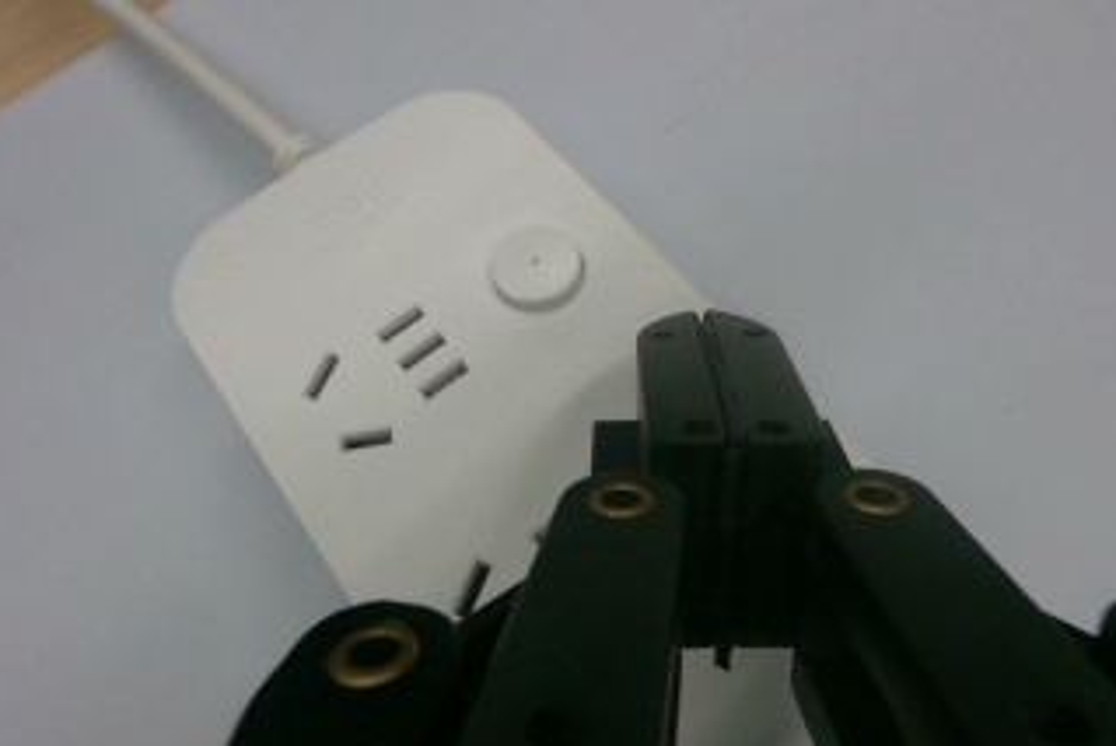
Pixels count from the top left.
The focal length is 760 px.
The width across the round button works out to 1.4 centimetres.
